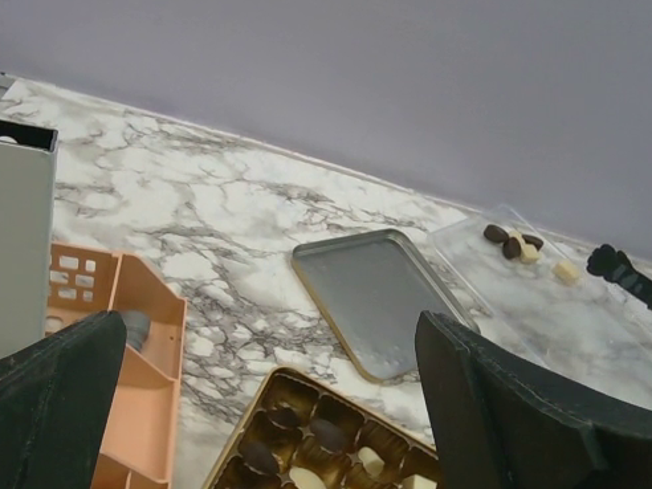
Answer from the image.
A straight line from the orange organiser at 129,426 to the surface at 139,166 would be 341 millimetres long.
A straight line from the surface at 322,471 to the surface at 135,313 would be 206 millimetres long.
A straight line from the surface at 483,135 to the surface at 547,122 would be 89 millimetres long.
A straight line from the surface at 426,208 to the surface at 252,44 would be 340 millimetres long.
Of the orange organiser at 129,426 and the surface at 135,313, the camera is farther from the surface at 135,313.
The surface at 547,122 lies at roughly 755 millimetres from the camera.
